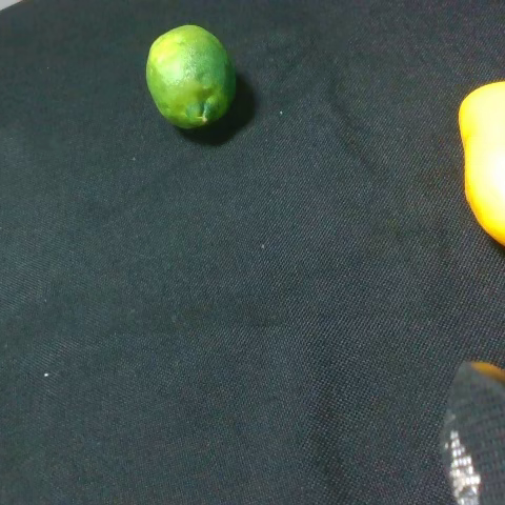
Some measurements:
<question>How far is the lime at (x=190, y=76) from where the fingertips are (cm)?</question>
<answer>I estimate 34.7 cm.</answer>
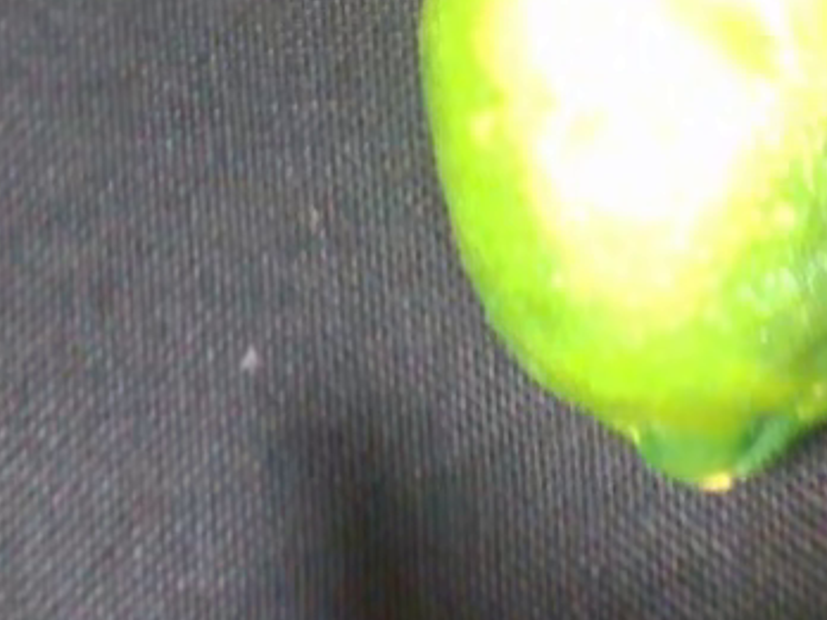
<question>How far is the lime from where the fingertips are (cm)?</question>
<answer>I estimate 4.6 cm.</answer>
